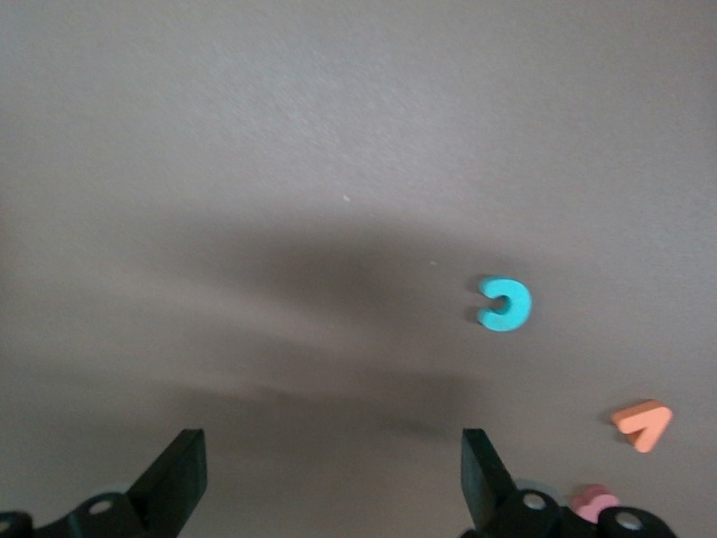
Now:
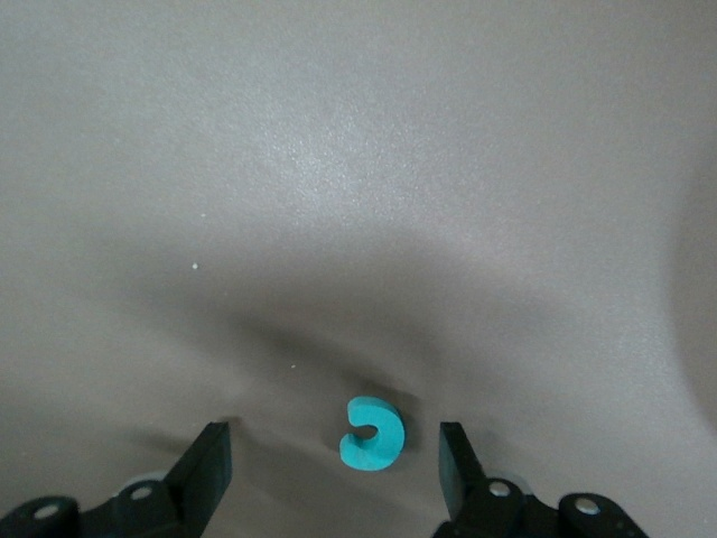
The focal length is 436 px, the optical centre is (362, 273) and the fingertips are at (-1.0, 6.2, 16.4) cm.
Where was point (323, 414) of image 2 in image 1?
[461, 295]
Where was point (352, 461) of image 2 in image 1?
[489, 324]
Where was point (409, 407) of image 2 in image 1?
[532, 281]
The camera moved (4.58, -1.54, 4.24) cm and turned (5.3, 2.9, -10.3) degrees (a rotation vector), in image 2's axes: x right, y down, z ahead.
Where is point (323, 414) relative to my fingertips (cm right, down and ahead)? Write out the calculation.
Match in image 1: (461, 295)
Lens distortion: small
Corrected for the turn = (461, 295) rotated by (-5.3, -2.9, 10.3) degrees = (430, 351)
Shift in x = 430 - 323 = 107 px
Pixels from centre = 430 - 362 = 68 px
Depth = (focal length · move right - pixels from centre · move ahead) / shift = (436 · 4.58 - 68 · 4.24) / 107 = (1996.88 - 288.32) / 107 = 1708.56 / 107 = 16.0 cm
Right of the camera = (x - centre x) · depth / focal length = (323 - 362) · 16.0 / 436 = -1.4 cm
Down from the camera = (y - centre y) · depth / focal length = (414 - 273) · 16.0 / 436 = 5.2 cm
Offset = (right, down, depth) - fingertips = (-1.4, 5.2, 16.0) - (-1.0, 6.2, 16.4) = (-0.4, -1.0, -0.4) cm
Would the fingertips close on that exact spot? maybe
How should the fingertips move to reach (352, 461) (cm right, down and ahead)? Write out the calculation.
Match in image 1: (489, 324)
Lens distortion: small
Corrected for the turn = (489, 324) rotated by (-5.3, -2.9, 10.3) degrees = (453, 384)
Shift in x = 453 - 352 = 101 px
Pixels from centre = 453 - 362 = 91 px
Depth = (focal length · move right - pixels from centre · move ahead) / shift = (436 · 4.58 - 91 · 4.24) / 101 = (1996.88 - 385.84) / 101 = 1611.04 / 101 = 16.0 cm
Right of the camera = (x - centre x) · depth / focal length = (352 - 362) · 16.0 / 436 = -0.4 cm
Down from the camera = (y - centre y) · depth / focal length = (461 - 273) · 16.0 / 436 = 6.9 cm
Offset = (right, down, depth) - fingertips = (-0.4, 6.9, 16.0) - (-1.0, 6.2, 16.4) = (0.6, 0.7, -0.4) cm
Would the fingertips close on that exact spot? yes
